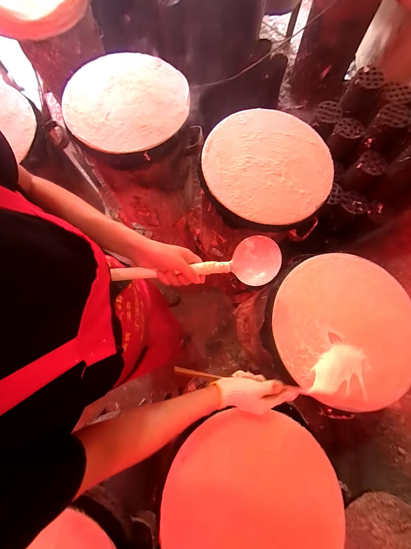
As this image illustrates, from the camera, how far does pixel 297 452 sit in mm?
482

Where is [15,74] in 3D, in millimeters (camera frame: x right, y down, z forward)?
(-1293, -1354, 1462)

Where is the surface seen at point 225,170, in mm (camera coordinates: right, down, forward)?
(56, -292, 607)

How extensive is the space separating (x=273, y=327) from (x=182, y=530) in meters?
0.46

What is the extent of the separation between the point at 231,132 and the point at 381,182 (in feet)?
1.85

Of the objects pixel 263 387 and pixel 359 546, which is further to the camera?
pixel 359 546

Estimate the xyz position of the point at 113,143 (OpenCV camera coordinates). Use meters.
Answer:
(-0.262, -0.373, 0.613)

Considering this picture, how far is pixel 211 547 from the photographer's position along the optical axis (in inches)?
17.31

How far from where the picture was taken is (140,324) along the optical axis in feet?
1.52

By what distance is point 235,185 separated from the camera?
59.5 centimetres

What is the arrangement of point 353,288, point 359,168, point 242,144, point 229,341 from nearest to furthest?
point 353,288 < point 242,144 < point 359,168 < point 229,341

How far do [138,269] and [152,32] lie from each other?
1.23m

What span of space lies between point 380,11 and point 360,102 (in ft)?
3.91

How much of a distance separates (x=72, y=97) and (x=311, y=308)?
91.2 centimetres

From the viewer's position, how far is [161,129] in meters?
0.61

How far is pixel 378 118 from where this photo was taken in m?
0.71

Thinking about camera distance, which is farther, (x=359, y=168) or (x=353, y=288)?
(x=359, y=168)

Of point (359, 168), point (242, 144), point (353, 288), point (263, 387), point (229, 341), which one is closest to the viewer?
point (263, 387)

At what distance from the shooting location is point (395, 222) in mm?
1002

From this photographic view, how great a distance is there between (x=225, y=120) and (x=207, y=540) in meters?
1.04

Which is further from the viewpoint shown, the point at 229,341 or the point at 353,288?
the point at 229,341

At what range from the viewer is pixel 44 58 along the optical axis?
760 millimetres

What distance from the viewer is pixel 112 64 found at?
2.215ft
